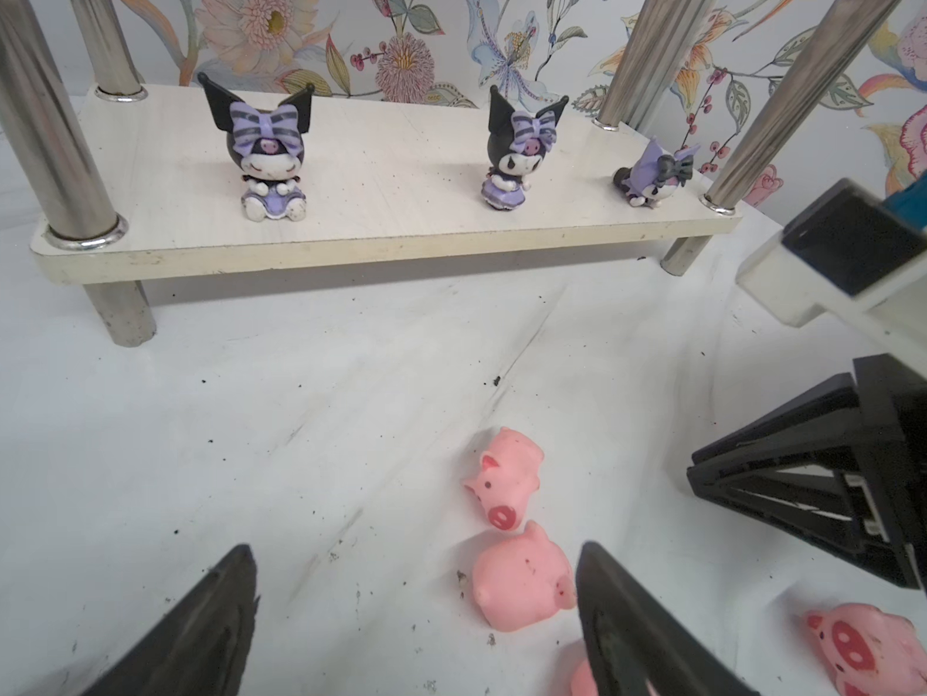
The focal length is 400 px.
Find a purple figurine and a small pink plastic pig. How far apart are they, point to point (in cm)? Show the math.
Purple figurine: at (659, 172), depth: about 29.0 cm
Small pink plastic pig: at (507, 480), depth: about 18.5 cm
Difference across the image: about 22.3 cm
Depth difference = 29.0 - 18.5 = 10.5 cm
Distance = sqrt(difference across the image^2 + depth difference^2) = sqrt(22.3^2 + 10.5^2) = 24.6 cm
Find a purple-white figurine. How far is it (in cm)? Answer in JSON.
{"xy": [265, 133], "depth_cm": 18.4}
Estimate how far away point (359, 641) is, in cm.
15.8
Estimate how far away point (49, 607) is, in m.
0.15
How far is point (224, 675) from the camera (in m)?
0.08
